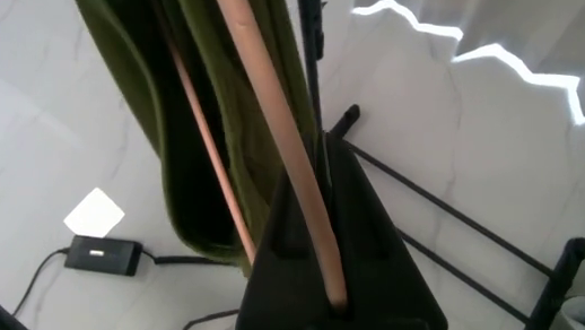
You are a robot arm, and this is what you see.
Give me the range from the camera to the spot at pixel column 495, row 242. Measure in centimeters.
I'd estimate 101.8 cm.

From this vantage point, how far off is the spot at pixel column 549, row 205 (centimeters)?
Approximately 104.8 cm.

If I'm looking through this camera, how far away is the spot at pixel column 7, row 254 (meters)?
That's 1.104 m.

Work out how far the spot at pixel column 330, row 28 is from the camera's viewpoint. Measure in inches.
Estimated at 54.3 in.

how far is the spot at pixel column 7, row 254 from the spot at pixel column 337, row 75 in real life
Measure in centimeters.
122.3 cm

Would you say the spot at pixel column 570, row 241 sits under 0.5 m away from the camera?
no

